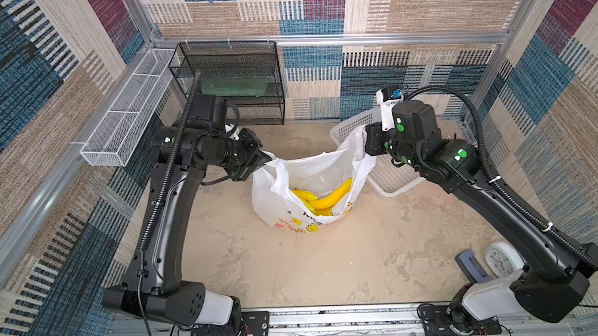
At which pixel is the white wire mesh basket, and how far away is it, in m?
(111, 143), 0.713 m
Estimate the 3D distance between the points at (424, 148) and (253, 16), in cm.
71.7
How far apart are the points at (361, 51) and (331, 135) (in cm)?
32.5
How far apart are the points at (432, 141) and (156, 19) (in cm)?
92.5
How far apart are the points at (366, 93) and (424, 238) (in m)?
0.601
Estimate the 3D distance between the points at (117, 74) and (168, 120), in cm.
27.4
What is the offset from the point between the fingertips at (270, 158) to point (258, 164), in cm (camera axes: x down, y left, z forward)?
1.1, 1.5, -6.2
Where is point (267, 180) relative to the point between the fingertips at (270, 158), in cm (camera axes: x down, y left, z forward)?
5.6, 1.6, 4.5
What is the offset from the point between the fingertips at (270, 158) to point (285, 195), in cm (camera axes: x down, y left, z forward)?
9.4, -3.2, 2.9
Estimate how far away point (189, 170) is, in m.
0.426
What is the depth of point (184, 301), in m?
0.415
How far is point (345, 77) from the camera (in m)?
1.120
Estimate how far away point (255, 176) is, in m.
0.732
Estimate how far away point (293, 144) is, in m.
1.177
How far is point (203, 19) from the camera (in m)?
0.910
